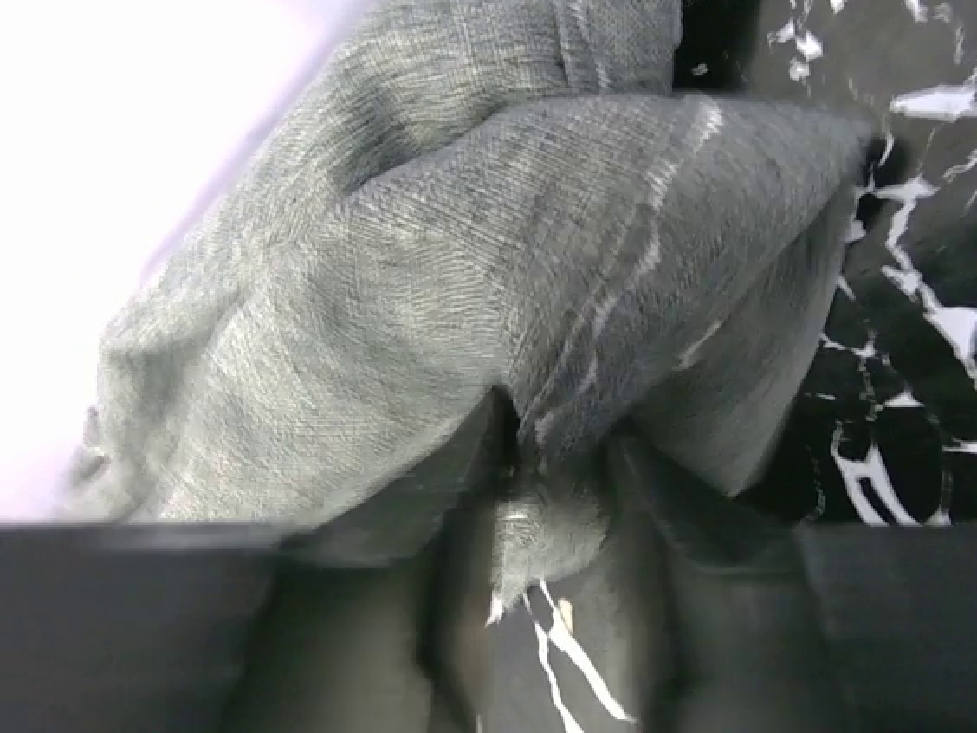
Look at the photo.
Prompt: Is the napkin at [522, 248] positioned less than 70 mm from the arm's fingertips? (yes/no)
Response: Yes

